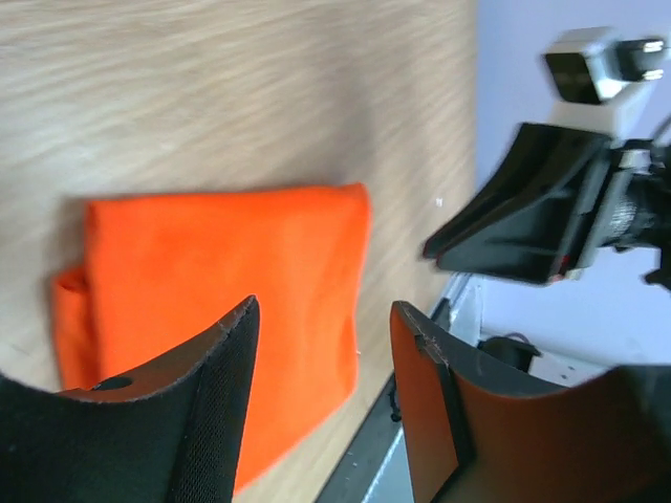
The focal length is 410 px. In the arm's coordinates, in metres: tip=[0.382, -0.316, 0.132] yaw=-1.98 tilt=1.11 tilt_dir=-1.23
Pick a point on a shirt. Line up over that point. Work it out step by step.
Shirt: at (220, 272)
Spot straight below the gripper: (168, 266)
Gap right in the picture ≈ 0.028 m
Gap up in the picture ≈ -0.009 m
Picture right, in the arm's axes = (cos(yaw), sin(yaw)) = (cos(-1.98), sin(-1.98)) = (-0.398, -0.917)
Picture up, in the arm's axes = (-sin(yaw), cos(yaw)) = (0.917, -0.398)
Move = gap right × picture right + gap up × picture up = 0.028 × (-0.398, -0.917) + (-0.009) × (0.917, -0.398) = (-0.019, -0.022) m
Goal = tip + move = (0.382, -0.316) + (-0.019, -0.022) = (0.363, -0.338) m
Distance to move = √((-0.019)² + (-0.022)²) = 0.029 m
Lined up to begin with (within 0.02 m)? 0.029 ≥ 0.02, so no
